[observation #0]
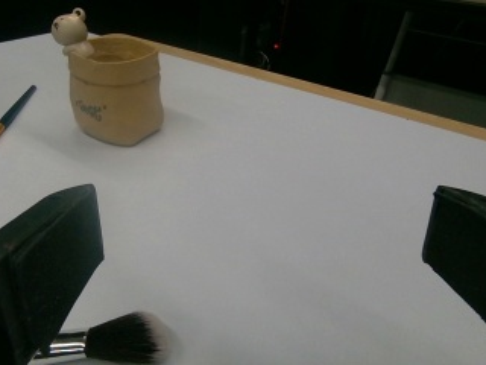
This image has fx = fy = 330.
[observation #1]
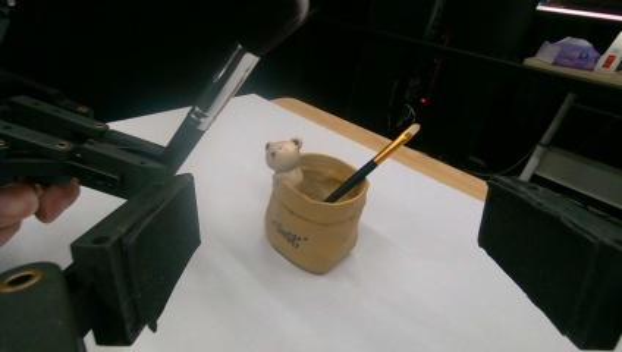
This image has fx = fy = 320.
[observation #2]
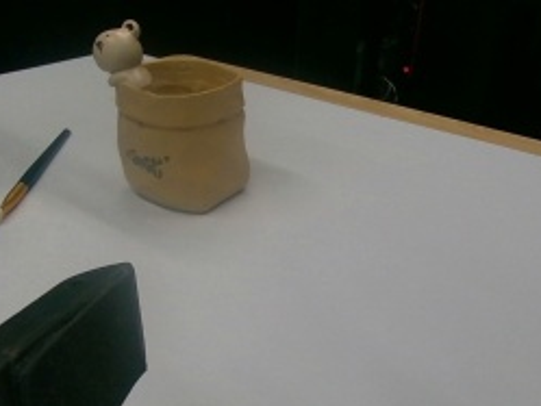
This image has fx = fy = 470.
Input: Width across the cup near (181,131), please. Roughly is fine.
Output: 3 in
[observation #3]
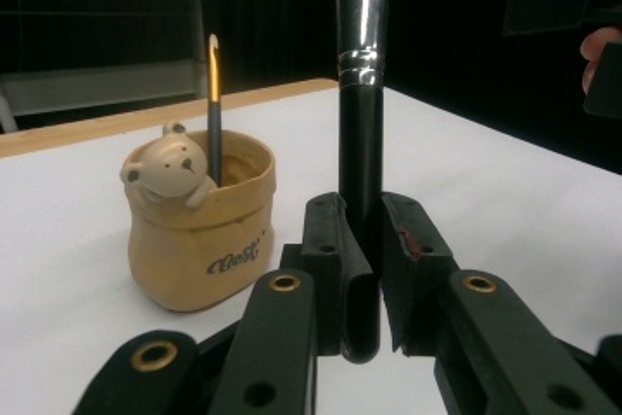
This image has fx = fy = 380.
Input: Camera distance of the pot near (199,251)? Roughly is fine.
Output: 7 in
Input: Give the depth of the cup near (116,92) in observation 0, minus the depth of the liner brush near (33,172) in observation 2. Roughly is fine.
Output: -3 in
